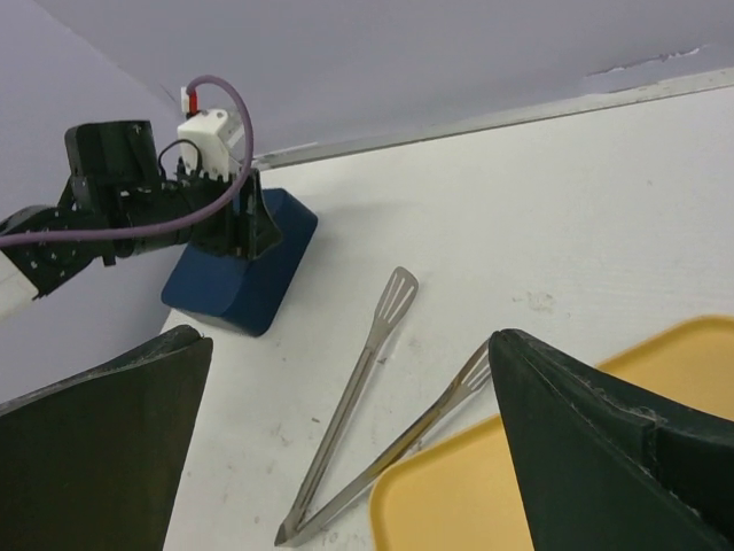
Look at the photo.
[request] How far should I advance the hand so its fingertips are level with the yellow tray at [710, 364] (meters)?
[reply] 0.078 meters
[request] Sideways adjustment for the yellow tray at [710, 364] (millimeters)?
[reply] Right 232 millimeters
